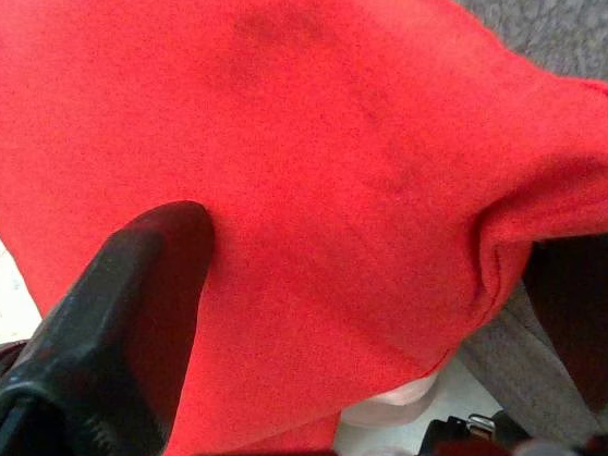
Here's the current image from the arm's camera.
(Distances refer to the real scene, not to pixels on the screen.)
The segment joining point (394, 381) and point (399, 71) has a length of 0.067 m.
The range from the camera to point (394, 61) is 0.071 m.
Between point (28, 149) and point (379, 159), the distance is 0.102 m.
